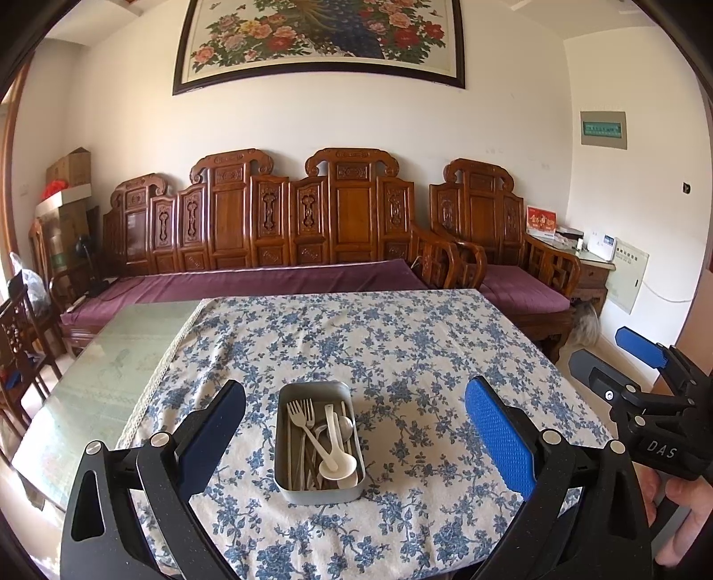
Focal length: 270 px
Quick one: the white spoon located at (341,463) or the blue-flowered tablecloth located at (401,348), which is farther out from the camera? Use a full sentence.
Depth comparison of the blue-flowered tablecloth located at (401,348) and the white spoon located at (341,463): the farther is the blue-flowered tablecloth.
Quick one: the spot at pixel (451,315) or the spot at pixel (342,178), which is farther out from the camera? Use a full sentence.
Depth comparison of the spot at pixel (342,178) and the spot at pixel (451,315): the farther is the spot at pixel (342,178).
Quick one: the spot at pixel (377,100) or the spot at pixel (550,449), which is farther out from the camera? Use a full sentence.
Depth comparison of the spot at pixel (550,449) and the spot at pixel (377,100): the farther is the spot at pixel (377,100).
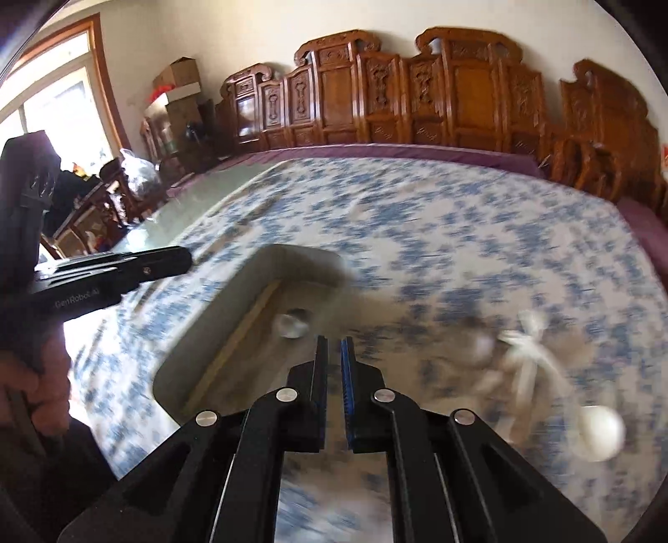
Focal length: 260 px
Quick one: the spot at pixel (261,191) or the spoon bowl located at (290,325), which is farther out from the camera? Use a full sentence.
Depth comparison of the spoon bowl located at (290,325) and the spot at pixel (261,191): the farther is the spot at pixel (261,191).
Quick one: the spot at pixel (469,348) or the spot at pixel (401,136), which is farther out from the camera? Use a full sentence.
Depth comparison of the spot at pixel (401,136) and the spot at pixel (469,348): the farther is the spot at pixel (401,136).
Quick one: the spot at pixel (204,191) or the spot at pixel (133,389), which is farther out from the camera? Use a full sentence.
Depth comparison of the spot at pixel (133,389) and the spot at pixel (204,191): the farther is the spot at pixel (204,191).
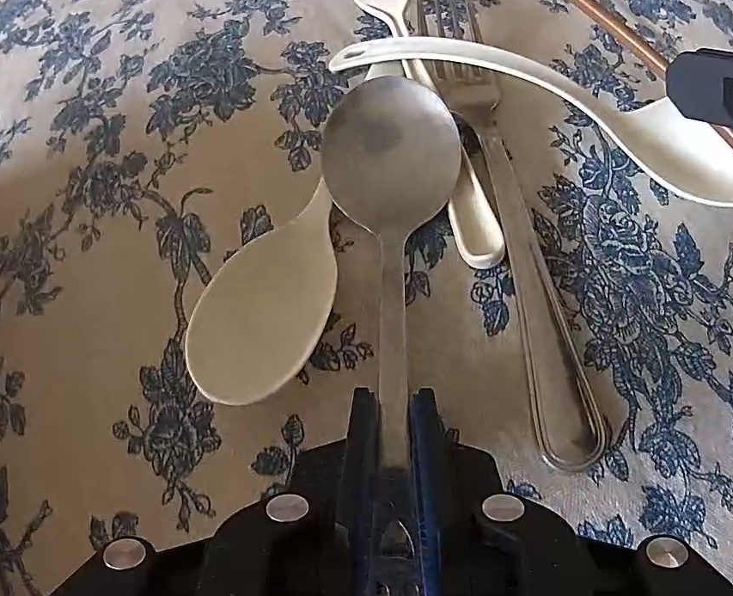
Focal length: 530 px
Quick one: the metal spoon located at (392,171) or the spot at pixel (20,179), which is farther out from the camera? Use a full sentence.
Depth comparison of the spot at pixel (20,179) and the metal spoon located at (392,171): the farther is the spot at pixel (20,179).
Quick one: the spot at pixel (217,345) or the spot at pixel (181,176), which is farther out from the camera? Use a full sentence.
Depth comparison of the spot at pixel (181,176) and the spot at pixel (217,345): the farther is the spot at pixel (181,176).
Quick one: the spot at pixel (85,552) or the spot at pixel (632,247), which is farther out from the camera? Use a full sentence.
Depth comparison of the spot at pixel (632,247) and the spot at pixel (85,552): the farther is the spot at pixel (632,247).
